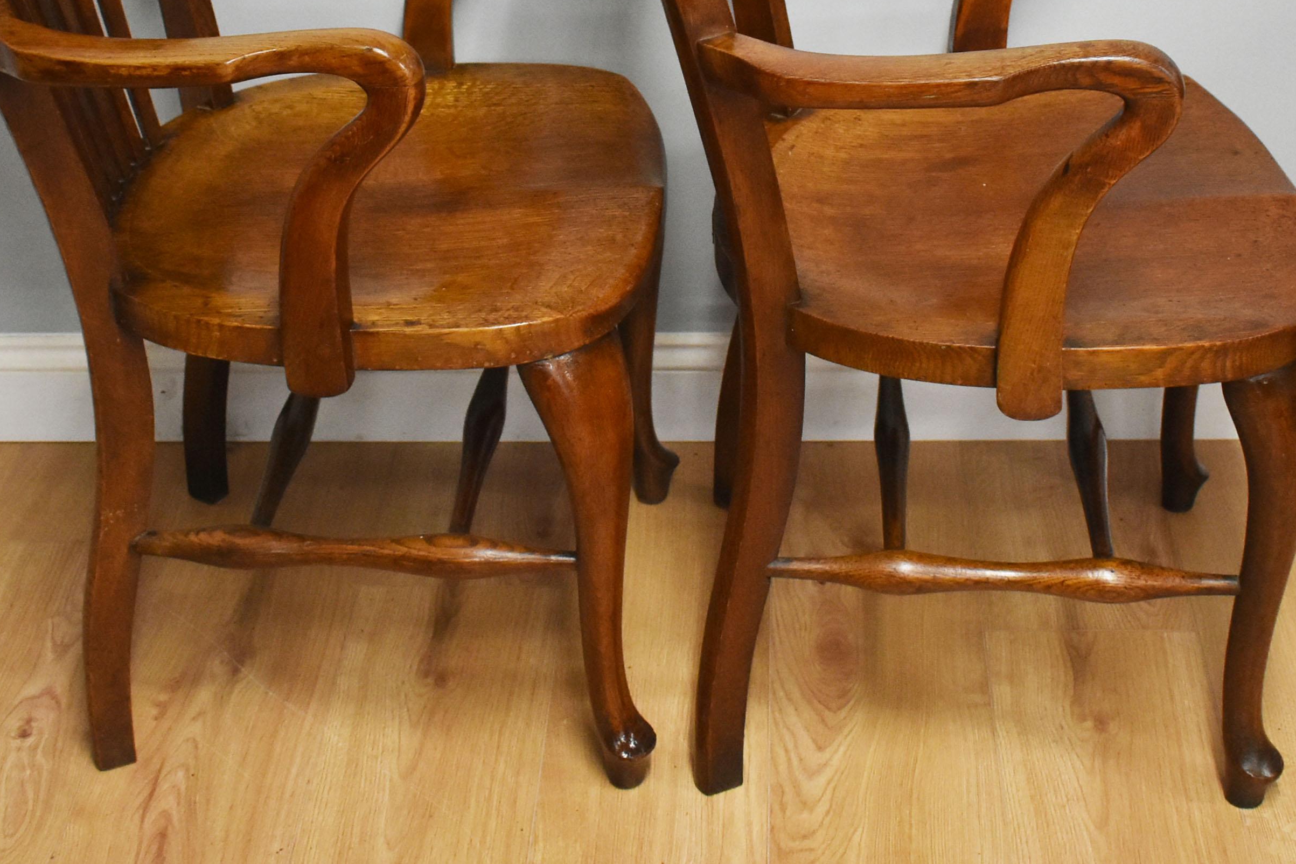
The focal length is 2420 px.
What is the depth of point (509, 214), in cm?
201.4
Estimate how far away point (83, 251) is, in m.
1.95
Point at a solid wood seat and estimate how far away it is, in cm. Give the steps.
Position in the image: (423, 220)
Edge pixels: (122, 244), (660, 195)
Size in pixels = sqrt((660 - 122)**2 + (244 - 195)**2) = 540 px
Actual size ~ 45.0 cm
Distance from the camera = focal length * actual size / size in pixels = 2420 * 45.0 / 540 = 201.7 cm
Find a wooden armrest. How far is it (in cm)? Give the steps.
Position in the image: (983, 90)
Edge pixels: (725, 35), (1087, 220)
Size in pixels = sqrt((1087 - 725)**2 + (220 - 35)**2) = 407 px
Actual size ~ 29.6 cm
Distance from the camera = focal length * actual size / size in pixels = 2420 * 29.6 / 407 = 176.0 cm
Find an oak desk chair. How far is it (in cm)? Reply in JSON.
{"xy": [940, 197], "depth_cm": 201.4}
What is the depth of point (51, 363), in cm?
258.4
